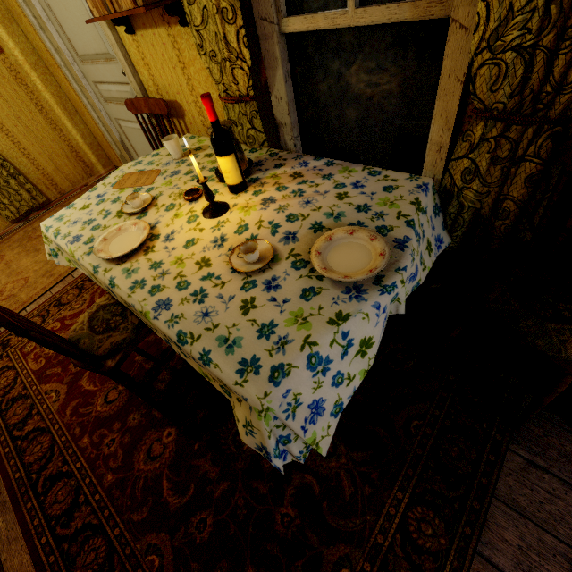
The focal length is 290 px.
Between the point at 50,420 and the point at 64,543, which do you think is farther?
the point at 50,420

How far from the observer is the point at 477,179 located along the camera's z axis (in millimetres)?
1218

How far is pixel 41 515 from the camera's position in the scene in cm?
154

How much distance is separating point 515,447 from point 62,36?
16.1 feet

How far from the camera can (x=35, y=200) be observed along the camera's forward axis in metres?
3.74

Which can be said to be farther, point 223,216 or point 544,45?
point 223,216

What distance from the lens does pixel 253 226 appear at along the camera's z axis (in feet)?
4.52

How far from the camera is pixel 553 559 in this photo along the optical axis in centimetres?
111

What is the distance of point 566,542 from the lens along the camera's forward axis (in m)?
1.13

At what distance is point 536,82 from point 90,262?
6.44 feet

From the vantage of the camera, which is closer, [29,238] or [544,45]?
[544,45]

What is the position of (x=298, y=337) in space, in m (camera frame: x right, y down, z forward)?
(0.04, 0.17, 0.95)

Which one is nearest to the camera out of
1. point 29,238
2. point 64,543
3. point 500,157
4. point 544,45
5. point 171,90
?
point 544,45

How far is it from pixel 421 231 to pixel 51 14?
3972mm

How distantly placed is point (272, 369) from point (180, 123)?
2575mm

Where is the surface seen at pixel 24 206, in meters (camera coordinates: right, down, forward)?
(-3.41, -1.03, 3.73)

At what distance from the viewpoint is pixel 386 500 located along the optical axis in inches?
51.6

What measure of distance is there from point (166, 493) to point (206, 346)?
42.1 inches

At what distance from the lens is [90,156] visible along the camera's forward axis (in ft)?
13.6

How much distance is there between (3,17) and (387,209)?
4.68 meters

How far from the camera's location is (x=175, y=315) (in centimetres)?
111

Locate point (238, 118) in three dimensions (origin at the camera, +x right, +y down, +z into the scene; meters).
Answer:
(-0.32, -1.12, 1.91)

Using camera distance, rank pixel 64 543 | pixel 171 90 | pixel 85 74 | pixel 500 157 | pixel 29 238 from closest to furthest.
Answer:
1. pixel 500 157
2. pixel 64 543
3. pixel 171 90
4. pixel 85 74
5. pixel 29 238
